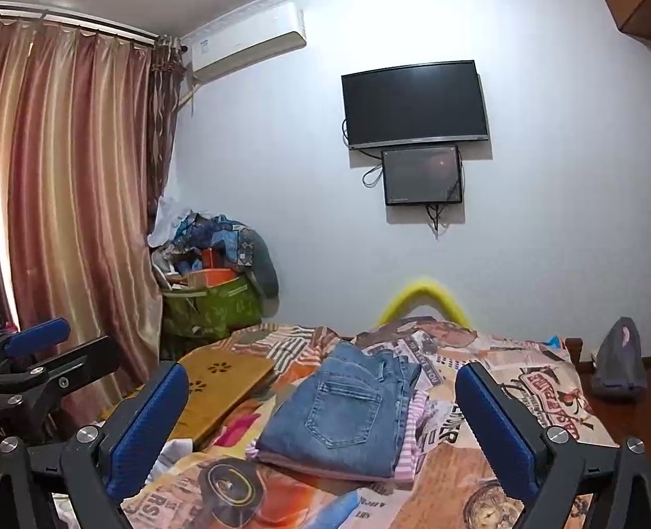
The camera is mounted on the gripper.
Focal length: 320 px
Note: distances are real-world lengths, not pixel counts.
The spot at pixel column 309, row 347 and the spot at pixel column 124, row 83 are 209 centimetres apart.
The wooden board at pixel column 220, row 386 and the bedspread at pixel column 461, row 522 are 77 centimetres apart.
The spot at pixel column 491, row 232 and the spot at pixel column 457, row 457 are 134 centimetres apart.
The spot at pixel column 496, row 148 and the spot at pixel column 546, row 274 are 70 centimetres apart.
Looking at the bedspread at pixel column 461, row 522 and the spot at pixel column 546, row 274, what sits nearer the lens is the bedspread at pixel column 461, row 522.
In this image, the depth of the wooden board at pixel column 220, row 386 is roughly 89 centimetres.
